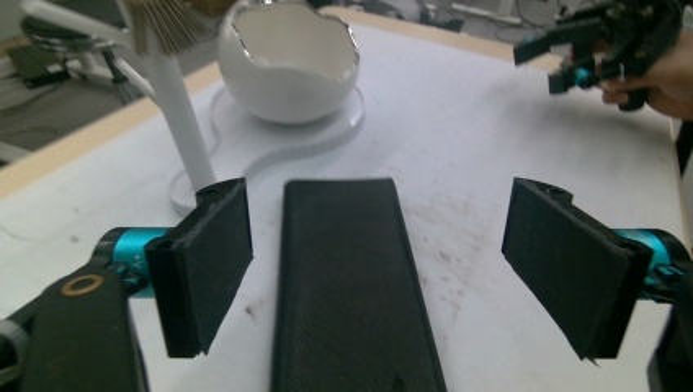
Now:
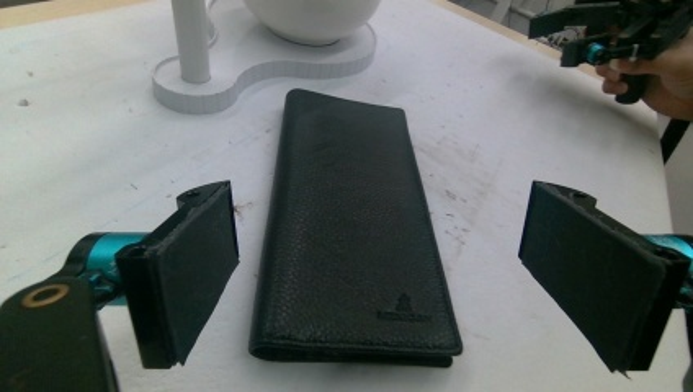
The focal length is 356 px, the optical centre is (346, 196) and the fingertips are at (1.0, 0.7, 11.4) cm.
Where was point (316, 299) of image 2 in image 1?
out of view
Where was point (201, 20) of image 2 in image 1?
[195, 129]
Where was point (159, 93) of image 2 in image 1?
[177, 208]
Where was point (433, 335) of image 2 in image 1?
out of view
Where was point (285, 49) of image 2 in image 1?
[279, 136]
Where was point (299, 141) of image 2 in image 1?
[297, 233]
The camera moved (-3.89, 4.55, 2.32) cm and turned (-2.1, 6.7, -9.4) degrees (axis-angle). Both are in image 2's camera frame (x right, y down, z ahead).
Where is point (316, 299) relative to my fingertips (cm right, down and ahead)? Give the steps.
Match in image 1: out of view, so can't triangulate
Estimated depth ≈ 15.7 cm
Right of the camera = (x - centre x) · depth / focal length = (316 - 346) · 15.7 / 356 = -1.3 cm
Down from the camera = (y - centre y) · depth / focal length = (299 - 196) · 15.7 / 356 = 4.5 cm
Offset = (right, down, depth) - fingertips = (-1.3, 4.5, 15.7) - (1.0, 0.7, 11.4) = (-2.3, 3.8, 4.3) cm
Between the fingers? no
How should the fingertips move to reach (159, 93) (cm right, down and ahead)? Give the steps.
Match in image 1: (177, 208)
Lens distortion: small
With the camera's turn undone = (177, 208) rotated by (2.1, -6.7, 9.4) degrees = (124, 162)
Parallax in y = 162 - 93 = 69 px
Pixels from centre = 162 - 196 = -34 px
Depth = (focal length · move down - pixels from centre · move ahead) / parallax = (356 · 4.55 - (-34) · 2.32) / 69 = (1619.8 - (-78.88)) / 69 = 1698.68 / 69 = 24.6 cm
Right of the camera ≈ -13.1 cm
Down from the camera ≈ -7.1 cm
Offset = (right, down, depth) - fingertips = (-13.1, -7.1, 24.6) - (1.0, 0.7, 11.4) = (-14.1, -7.8, 13.2) cm
Between the fingers? no
